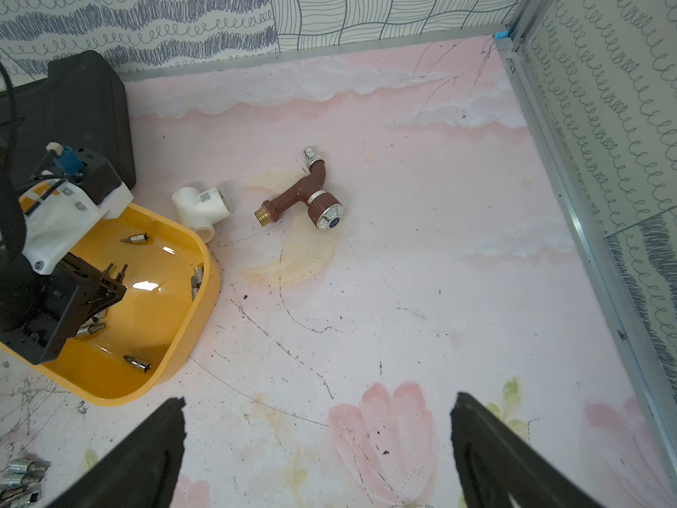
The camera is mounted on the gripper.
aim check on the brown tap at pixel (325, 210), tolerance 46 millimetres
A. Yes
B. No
A
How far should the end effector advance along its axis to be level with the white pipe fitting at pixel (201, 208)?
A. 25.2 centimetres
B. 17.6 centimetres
A
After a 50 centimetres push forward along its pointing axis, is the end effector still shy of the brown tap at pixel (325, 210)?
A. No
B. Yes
A
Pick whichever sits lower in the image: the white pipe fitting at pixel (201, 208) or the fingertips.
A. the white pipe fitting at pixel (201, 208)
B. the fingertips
B
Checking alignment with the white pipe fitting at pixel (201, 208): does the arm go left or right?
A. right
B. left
B
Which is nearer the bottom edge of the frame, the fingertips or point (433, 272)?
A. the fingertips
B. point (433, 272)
A
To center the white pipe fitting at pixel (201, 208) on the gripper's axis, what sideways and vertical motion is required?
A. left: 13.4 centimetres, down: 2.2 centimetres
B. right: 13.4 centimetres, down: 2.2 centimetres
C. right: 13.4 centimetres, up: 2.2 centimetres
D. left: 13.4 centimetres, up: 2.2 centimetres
A
